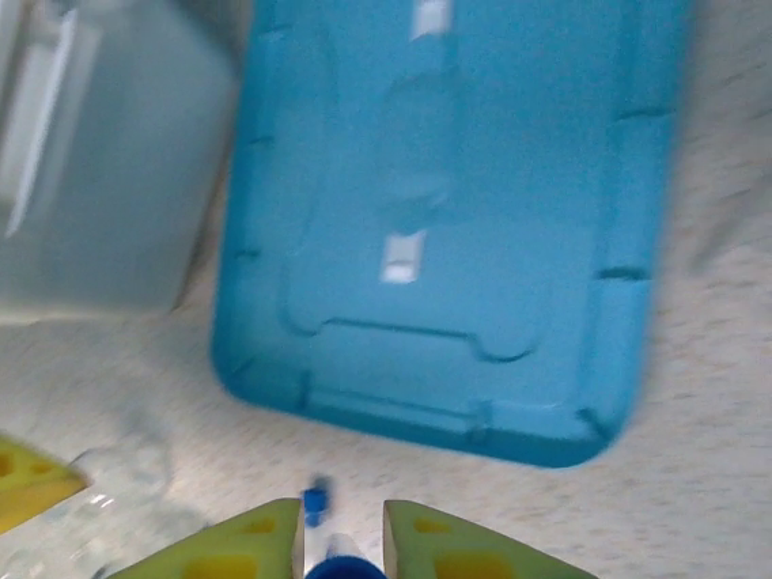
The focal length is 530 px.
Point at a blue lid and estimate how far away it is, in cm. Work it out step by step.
Location: (450, 176)
Opposite edges: (231, 186), (656, 237)
Apparent span = √((656 − 231)² + (237 − 186)²) = 428 px
True span ≈ 24.7 cm
Depth = focal length × true span ÷ apparent span = 530 × 24.7 ÷ 428 = 30.6 cm
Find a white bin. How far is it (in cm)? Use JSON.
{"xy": [67, 123], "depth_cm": 22.6}
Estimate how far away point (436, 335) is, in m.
0.286
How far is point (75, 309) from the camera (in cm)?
30.7
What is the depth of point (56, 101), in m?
0.217
